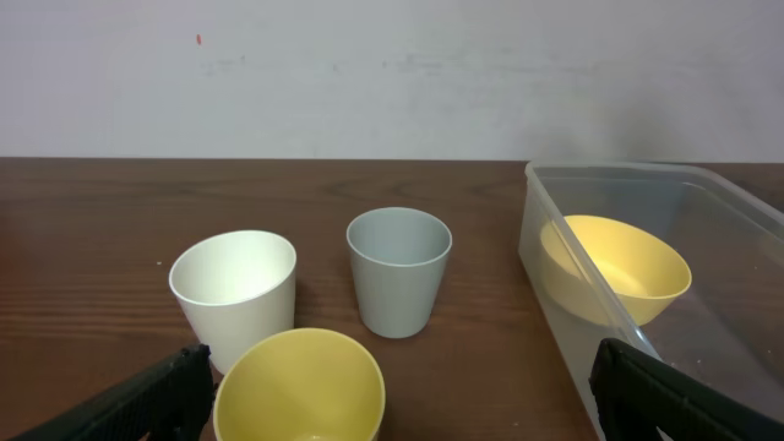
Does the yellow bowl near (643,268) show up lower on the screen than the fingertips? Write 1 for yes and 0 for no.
0
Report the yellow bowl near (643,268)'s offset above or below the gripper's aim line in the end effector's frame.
Down 4.8 inches
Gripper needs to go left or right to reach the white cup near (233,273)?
Left
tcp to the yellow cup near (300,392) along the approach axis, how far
3.5 inches
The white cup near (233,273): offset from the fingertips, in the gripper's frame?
Left 4.7 inches, down 3.6 inches and forward 6.9 inches
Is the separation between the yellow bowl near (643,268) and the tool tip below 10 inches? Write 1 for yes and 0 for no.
0
